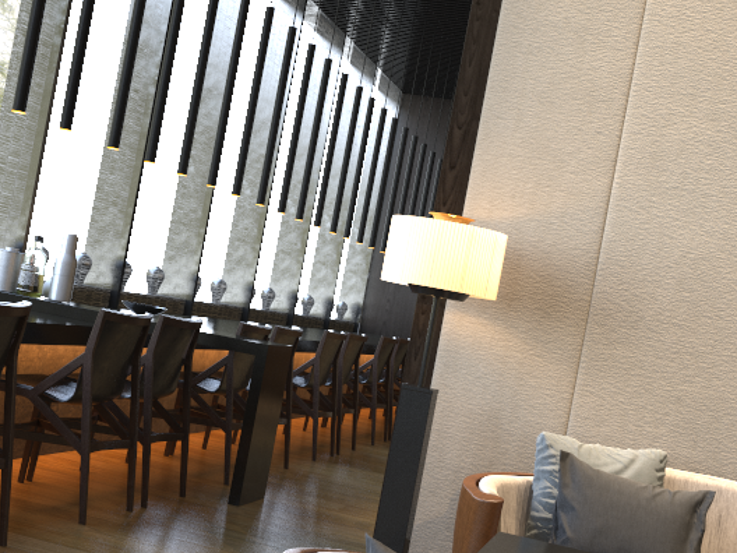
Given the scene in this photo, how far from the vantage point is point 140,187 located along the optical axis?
9524 millimetres

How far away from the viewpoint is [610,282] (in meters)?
4.13

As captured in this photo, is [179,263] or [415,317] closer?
[415,317]

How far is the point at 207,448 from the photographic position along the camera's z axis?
291 inches

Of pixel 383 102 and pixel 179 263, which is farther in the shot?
pixel 383 102

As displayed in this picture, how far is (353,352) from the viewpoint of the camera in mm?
8530

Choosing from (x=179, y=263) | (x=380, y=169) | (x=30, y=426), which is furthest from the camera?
(x=380, y=169)

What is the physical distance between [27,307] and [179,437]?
1716 mm

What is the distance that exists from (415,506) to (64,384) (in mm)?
1868

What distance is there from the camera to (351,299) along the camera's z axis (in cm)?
1662

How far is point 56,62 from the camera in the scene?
7901 mm

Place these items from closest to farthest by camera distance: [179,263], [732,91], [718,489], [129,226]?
1. [718,489]
2. [732,91]
3. [129,226]
4. [179,263]

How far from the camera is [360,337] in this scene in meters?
8.45

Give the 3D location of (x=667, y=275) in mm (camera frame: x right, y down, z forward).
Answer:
(983, -2, 4091)

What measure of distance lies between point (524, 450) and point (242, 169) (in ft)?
14.3

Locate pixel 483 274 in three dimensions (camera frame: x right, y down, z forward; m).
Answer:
(0.35, -0.01, 3.83)

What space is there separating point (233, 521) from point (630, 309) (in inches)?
82.7

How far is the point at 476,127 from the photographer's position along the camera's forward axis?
4.28m

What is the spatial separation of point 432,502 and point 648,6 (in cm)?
182

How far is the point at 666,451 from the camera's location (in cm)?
405

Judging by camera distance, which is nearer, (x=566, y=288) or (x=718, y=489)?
(x=718, y=489)

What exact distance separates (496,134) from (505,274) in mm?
481

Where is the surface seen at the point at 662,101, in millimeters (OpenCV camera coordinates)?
(972, -579, 4133)
